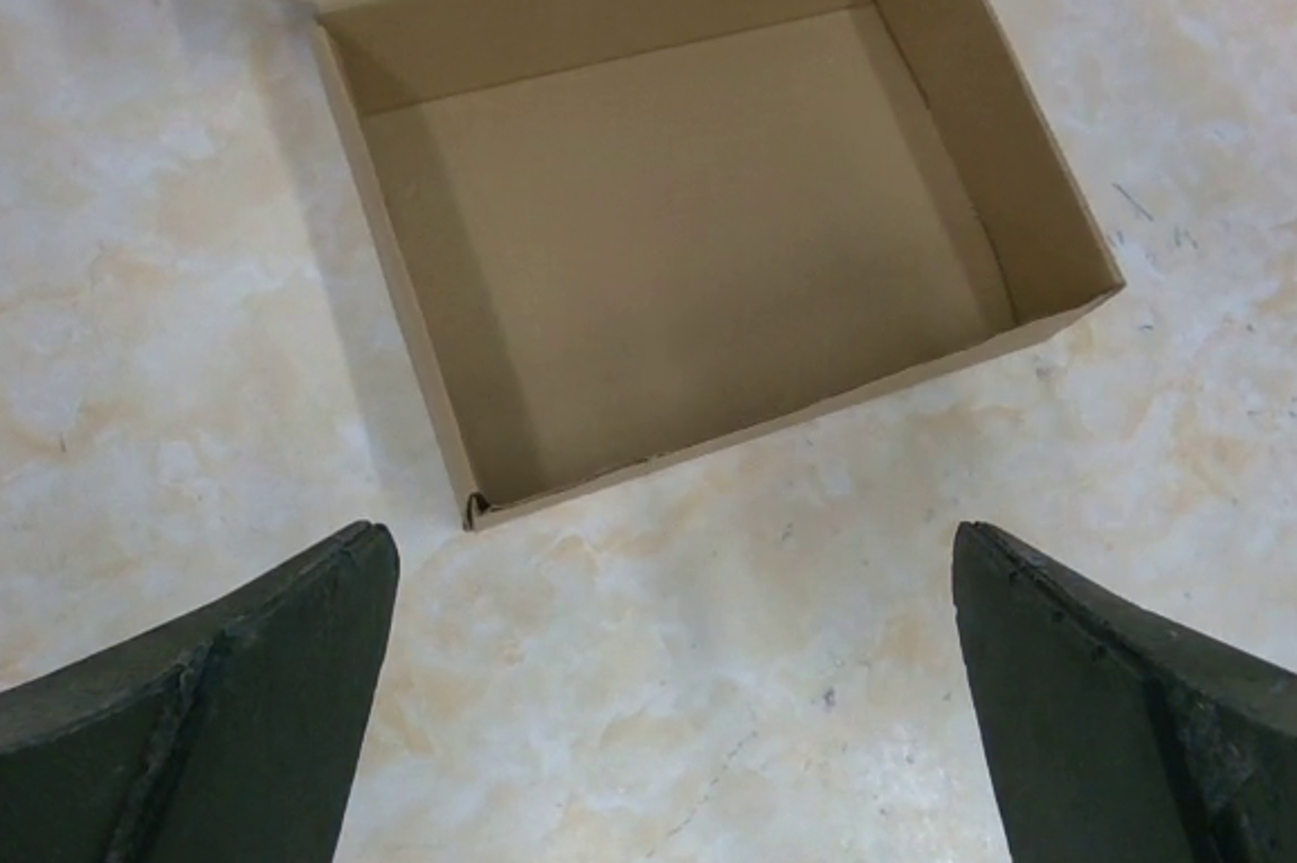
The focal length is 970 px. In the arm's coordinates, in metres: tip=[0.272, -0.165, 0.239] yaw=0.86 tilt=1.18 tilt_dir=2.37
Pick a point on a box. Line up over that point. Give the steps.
Box: pixel (729, 219)
Spot straight below the gripper: (580, 654)
Error right in the picture ≈ 0.057 m
Error up in the picture ≈ 0.180 m
Picture right, in the arm's axes = (cos(yaw), sin(yaw)) = (cos(0.86), sin(0.86)) = (0.652, 0.758)
Picture up, in the arm's axes = (-sin(yaw), cos(yaw)) = (-0.758, 0.652)
Move = error right × picture right + error up × picture up = 0.057 × (0.652, 0.758) + 0.180 × (-0.758, 0.652) = (-0.099, 0.161) m
Goal = tip + move = (0.272, -0.165) + (-0.099, 0.161) = (0.173, -0.004) m
Length of the move = √((-0.099)² + 0.161²) = 0.189 m
Lined up before the move (within 0.02 m)? 0.189 ≥ 0.02, so no
